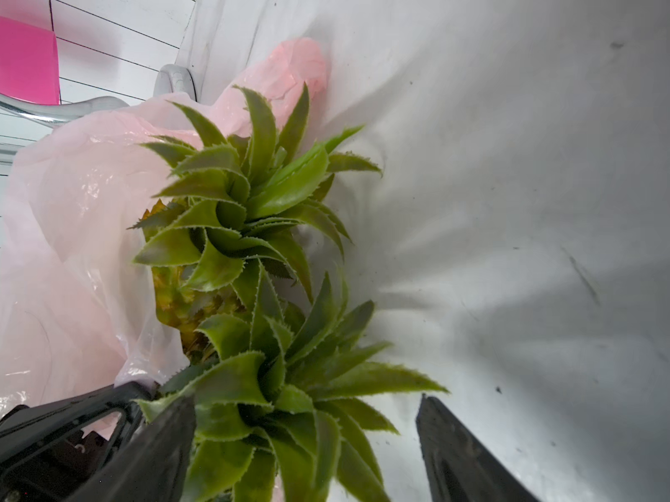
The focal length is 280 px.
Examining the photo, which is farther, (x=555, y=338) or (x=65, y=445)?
(x=65, y=445)

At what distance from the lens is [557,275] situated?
0.093m

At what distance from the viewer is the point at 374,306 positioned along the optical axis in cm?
14.3

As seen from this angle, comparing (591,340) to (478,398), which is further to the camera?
(478,398)

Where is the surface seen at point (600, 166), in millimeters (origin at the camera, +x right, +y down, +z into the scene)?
(72, -22, 85)

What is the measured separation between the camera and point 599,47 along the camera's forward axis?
84 mm

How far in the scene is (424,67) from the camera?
0.388ft

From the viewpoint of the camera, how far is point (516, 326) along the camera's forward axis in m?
0.101

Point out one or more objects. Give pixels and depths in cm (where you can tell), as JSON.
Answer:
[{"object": "pineapple", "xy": [264, 382]}, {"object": "worktop", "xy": [526, 217], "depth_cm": 9.8}]

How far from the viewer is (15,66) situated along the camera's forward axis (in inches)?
11.51

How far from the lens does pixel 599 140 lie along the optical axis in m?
0.085

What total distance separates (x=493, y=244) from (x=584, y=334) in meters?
0.034

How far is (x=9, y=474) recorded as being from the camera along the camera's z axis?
0.124 metres

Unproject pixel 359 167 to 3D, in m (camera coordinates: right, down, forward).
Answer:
(0.011, -0.039, 0.140)

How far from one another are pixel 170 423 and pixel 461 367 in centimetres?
10.2

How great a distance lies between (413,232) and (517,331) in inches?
1.94

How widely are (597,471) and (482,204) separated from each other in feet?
0.262

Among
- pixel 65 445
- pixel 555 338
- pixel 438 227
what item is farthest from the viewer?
pixel 65 445
